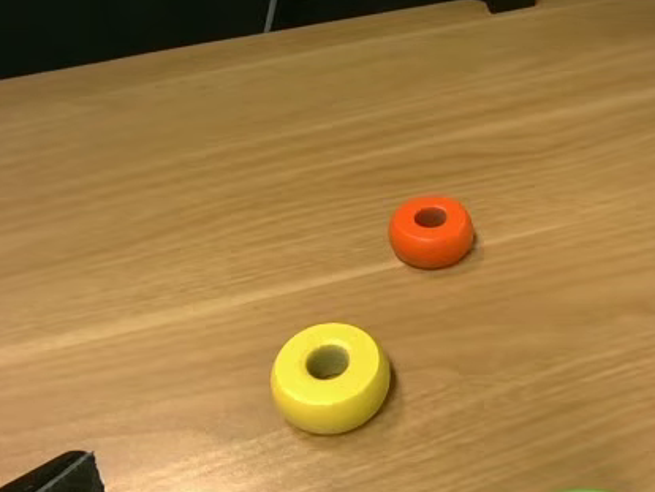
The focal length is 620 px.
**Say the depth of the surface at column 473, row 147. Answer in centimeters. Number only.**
39.5

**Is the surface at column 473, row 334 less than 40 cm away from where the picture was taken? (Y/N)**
Y

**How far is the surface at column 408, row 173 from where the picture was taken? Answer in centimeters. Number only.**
38.2

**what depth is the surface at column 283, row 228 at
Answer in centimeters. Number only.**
35.6

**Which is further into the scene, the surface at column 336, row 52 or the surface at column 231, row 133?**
surface at column 336, row 52

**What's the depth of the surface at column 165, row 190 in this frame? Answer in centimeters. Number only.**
40.4

